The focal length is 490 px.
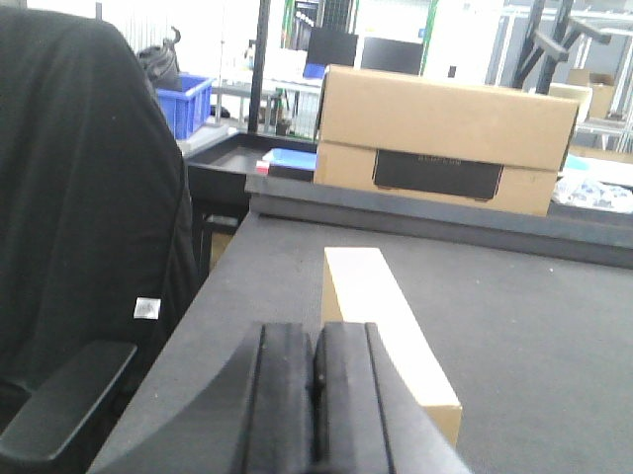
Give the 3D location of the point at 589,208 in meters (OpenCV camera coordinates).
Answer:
(0.659, -0.014, 1.133)

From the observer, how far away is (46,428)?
53.8 cm

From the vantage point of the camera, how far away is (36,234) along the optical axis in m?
0.805

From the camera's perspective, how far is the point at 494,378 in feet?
1.787

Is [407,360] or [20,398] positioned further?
[20,398]

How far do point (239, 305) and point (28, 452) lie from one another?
0.271m

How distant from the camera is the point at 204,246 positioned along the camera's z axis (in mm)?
1531

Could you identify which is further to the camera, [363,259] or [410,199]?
[410,199]

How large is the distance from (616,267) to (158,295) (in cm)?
85.6

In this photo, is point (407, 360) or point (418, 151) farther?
point (418, 151)

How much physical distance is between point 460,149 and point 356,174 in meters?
0.201

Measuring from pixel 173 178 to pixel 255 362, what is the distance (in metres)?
0.759

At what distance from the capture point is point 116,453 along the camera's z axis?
384 mm

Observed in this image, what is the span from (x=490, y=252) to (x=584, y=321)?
246 millimetres

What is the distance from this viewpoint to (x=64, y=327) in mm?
777

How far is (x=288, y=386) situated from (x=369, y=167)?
2.885 feet

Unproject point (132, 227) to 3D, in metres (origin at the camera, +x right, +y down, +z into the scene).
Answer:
(-0.280, 0.020, 0.791)

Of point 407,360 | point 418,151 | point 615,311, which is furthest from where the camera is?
point 418,151

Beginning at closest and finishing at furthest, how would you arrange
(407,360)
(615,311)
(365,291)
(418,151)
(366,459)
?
1. (366,459)
2. (407,360)
3. (365,291)
4. (615,311)
5. (418,151)

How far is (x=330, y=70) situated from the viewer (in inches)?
34.69

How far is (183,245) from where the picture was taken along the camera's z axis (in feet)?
2.811

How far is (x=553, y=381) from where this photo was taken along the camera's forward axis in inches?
21.85

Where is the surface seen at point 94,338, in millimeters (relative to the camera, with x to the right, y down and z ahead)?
(-335, 197, 780)
